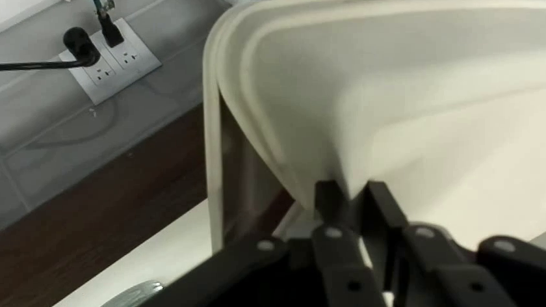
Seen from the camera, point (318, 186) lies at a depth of 16.2 centimeters.
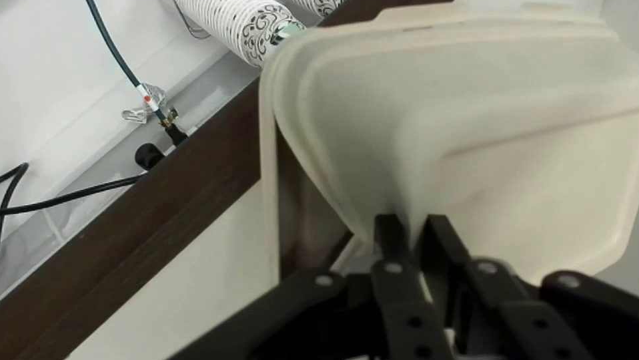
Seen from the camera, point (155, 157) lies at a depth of 68.1 centimeters.
